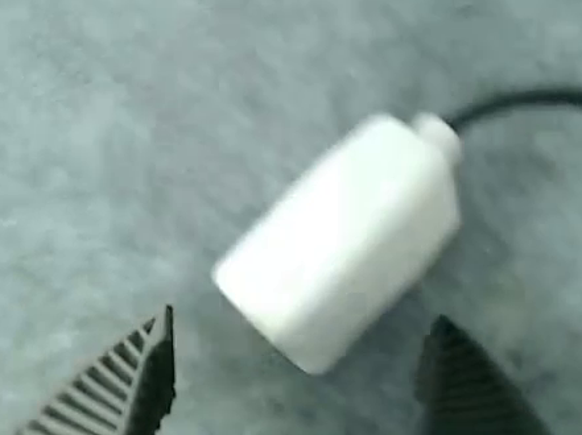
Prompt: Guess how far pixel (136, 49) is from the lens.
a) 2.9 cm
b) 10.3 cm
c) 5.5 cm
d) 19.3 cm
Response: d)

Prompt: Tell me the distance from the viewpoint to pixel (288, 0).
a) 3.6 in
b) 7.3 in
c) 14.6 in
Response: b)

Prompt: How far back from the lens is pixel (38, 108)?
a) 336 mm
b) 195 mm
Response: b)

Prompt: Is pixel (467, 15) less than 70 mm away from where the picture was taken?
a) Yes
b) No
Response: b)

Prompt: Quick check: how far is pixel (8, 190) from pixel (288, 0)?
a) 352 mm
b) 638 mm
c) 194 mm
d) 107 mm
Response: d)

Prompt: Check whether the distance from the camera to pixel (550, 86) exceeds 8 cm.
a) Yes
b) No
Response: a)

